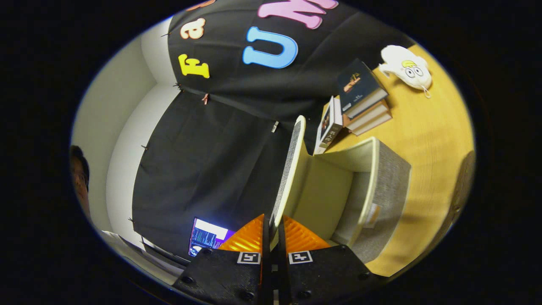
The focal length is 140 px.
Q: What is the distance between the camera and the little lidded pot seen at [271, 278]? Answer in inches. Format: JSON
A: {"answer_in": null}
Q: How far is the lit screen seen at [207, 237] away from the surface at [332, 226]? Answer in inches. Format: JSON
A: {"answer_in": 34.7}
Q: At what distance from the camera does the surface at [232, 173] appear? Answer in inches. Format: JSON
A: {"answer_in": 42.4}
